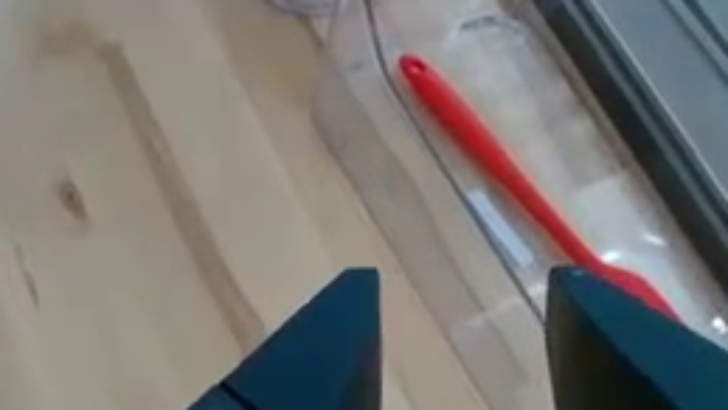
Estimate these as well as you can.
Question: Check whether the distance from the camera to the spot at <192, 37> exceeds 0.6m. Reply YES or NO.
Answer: NO.

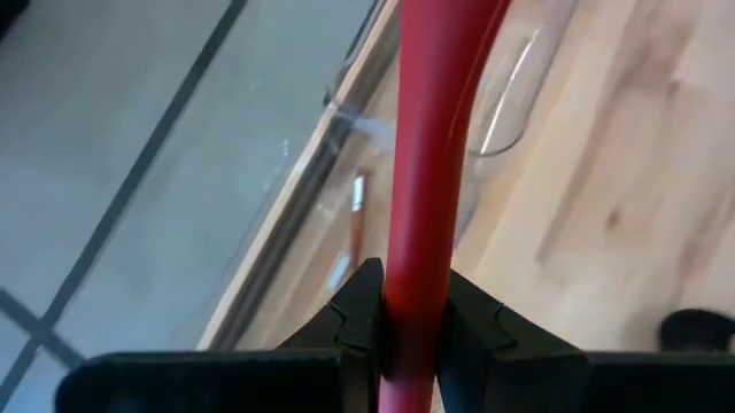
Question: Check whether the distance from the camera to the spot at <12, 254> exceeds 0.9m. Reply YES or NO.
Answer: YES.

